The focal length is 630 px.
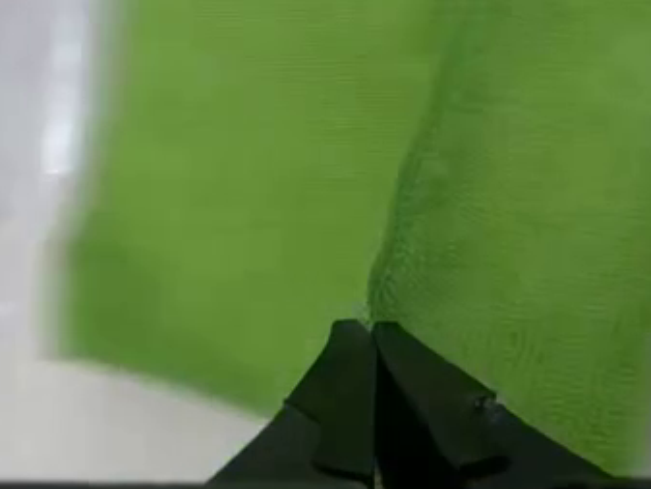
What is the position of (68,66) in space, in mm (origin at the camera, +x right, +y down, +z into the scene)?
(-115, -79, 277)

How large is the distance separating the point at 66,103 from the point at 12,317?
0.101 metres

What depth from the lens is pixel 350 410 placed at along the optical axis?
0.072 m

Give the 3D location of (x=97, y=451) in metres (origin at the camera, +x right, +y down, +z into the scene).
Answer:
(-0.092, 0.083, 0.248)

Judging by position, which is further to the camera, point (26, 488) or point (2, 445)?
point (2, 445)

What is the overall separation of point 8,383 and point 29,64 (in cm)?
14.9

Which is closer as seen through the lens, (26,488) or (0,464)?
(26,488)

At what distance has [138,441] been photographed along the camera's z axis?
238 mm

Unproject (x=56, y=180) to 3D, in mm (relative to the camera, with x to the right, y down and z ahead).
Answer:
(-119, -28, 274)

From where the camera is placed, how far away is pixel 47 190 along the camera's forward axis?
276 mm

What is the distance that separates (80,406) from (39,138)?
0.123 metres

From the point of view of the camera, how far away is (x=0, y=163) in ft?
0.970

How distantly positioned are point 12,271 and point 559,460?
0.916 ft

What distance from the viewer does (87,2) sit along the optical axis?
27.4cm

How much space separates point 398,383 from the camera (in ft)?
0.264

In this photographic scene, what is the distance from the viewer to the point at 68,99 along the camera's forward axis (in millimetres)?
275

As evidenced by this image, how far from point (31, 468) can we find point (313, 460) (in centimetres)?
25.3

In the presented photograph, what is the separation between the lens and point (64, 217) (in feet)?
0.881

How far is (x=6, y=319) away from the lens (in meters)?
0.283
